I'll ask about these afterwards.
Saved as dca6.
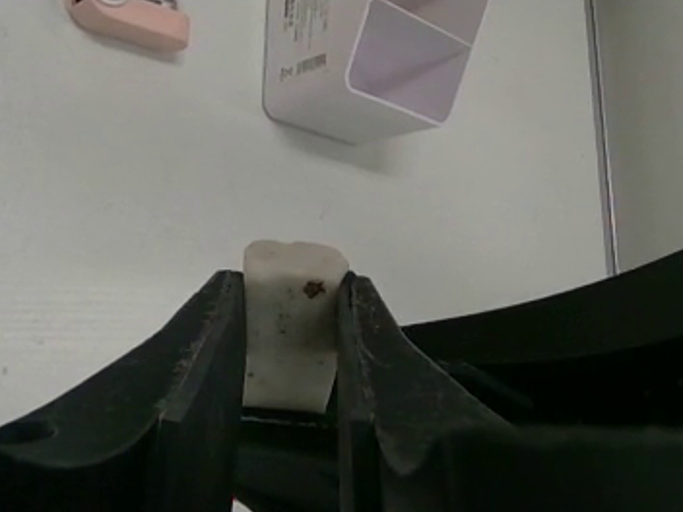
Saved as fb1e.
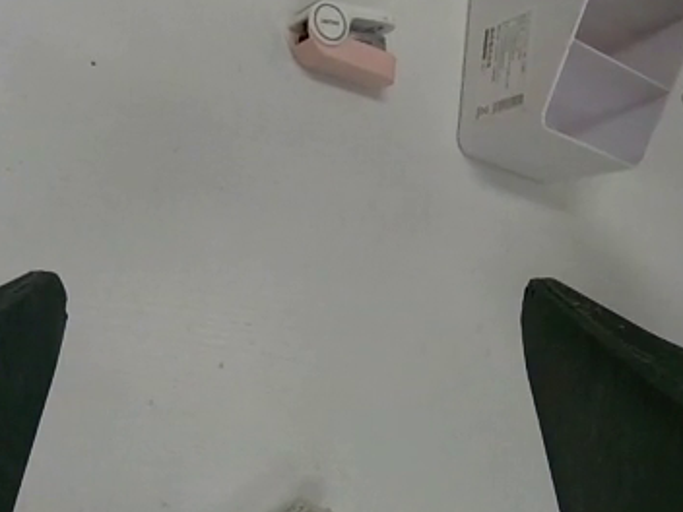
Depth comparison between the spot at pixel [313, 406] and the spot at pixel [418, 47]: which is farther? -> spot at pixel [418, 47]
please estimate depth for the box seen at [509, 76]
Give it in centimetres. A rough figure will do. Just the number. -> 46
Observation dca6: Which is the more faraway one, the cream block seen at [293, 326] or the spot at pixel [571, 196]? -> spot at pixel [571, 196]
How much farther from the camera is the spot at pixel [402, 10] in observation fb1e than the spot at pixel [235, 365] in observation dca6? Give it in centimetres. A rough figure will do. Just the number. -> 36
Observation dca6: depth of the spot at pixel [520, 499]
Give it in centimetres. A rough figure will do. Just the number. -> 3
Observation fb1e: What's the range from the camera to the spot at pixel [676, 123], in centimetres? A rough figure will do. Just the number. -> 63
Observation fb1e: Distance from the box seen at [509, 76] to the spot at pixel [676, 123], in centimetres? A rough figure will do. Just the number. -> 25
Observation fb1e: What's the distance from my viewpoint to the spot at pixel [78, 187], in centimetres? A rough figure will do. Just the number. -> 35
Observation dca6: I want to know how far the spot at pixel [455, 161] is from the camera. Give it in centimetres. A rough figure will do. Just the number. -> 59
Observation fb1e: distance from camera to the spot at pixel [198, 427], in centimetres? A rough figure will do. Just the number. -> 37
